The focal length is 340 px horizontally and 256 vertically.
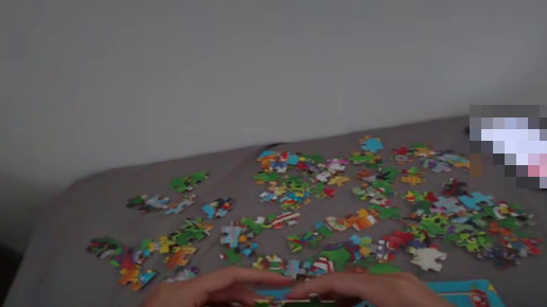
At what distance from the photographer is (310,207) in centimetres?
38.0

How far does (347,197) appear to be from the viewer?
1.279ft

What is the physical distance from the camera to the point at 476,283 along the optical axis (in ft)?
0.890

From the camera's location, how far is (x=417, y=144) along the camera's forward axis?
0.464 metres

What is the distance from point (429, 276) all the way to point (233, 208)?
0.750 ft

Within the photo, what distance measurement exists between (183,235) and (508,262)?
325 mm

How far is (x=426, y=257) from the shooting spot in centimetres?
30.2

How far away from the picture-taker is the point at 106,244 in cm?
35.7

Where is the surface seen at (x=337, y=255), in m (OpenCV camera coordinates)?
(0.064, 0.134, 0.315)

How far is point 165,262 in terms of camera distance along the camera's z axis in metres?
0.330

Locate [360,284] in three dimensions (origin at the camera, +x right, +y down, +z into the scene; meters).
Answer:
(0.053, 0.105, 0.187)

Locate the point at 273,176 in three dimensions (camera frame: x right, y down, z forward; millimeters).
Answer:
(0, 40, 435)

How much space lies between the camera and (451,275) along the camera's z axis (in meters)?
0.282

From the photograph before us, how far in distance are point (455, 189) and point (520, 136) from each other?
157mm

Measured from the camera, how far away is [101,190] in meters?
0.443
